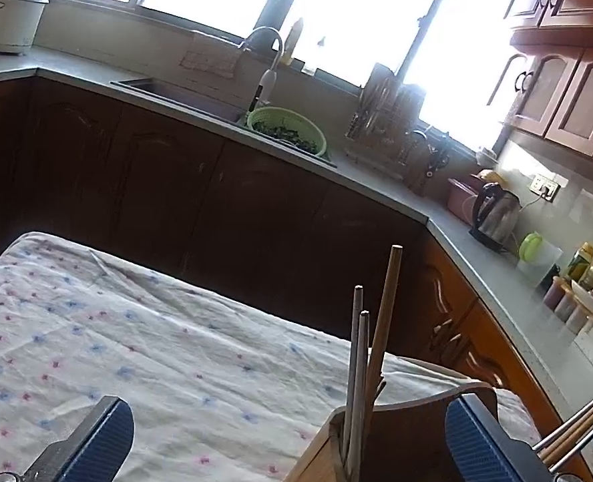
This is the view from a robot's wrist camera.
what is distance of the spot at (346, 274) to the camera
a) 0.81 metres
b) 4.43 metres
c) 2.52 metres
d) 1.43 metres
d)

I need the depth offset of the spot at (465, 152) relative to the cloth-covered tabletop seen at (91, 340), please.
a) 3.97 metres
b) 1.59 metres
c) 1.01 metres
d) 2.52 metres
b)

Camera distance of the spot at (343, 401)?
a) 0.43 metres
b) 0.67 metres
a)

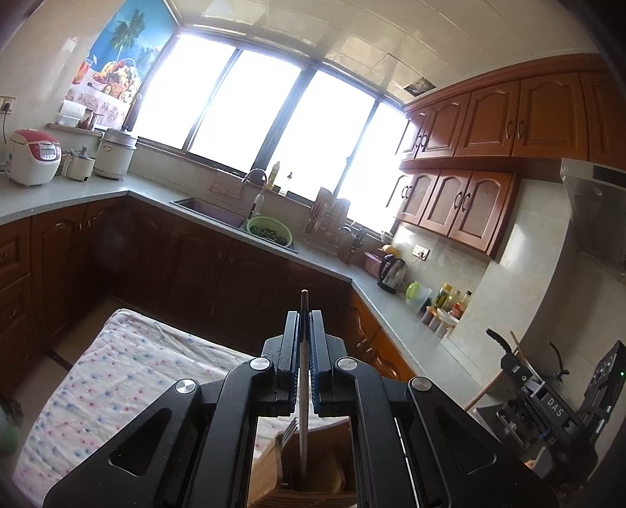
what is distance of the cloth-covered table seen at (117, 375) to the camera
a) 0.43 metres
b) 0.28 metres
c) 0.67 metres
b)

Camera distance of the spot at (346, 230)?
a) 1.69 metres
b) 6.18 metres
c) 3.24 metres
a)

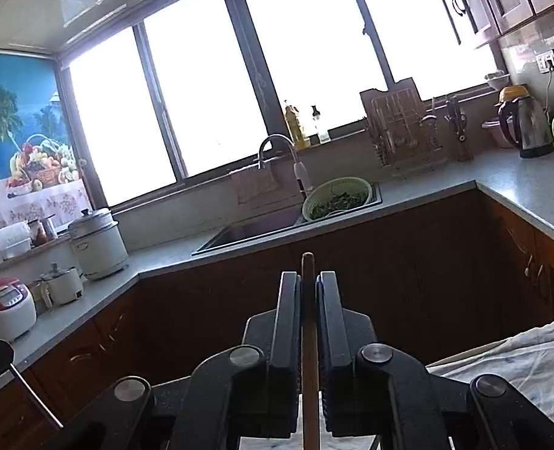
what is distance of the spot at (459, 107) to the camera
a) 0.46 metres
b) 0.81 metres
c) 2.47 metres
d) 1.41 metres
d)

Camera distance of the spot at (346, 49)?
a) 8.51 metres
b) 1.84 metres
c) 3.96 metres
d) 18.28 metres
b)

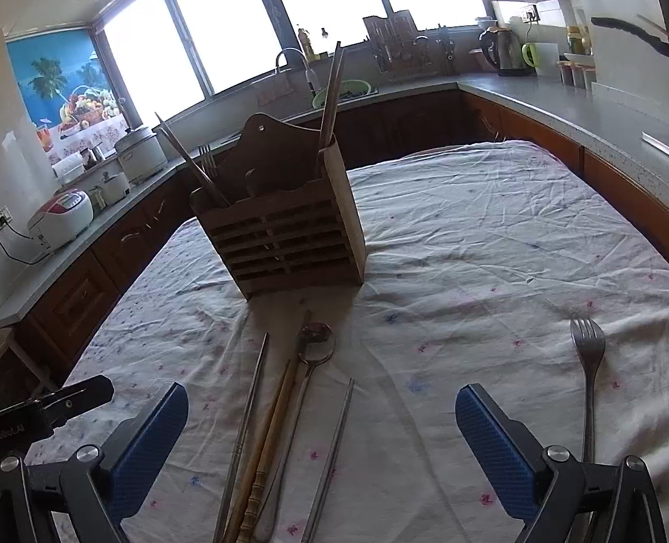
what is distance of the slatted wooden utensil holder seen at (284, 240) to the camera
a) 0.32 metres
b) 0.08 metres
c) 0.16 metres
a)

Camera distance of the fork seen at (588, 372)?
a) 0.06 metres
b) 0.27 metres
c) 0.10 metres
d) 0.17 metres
d)

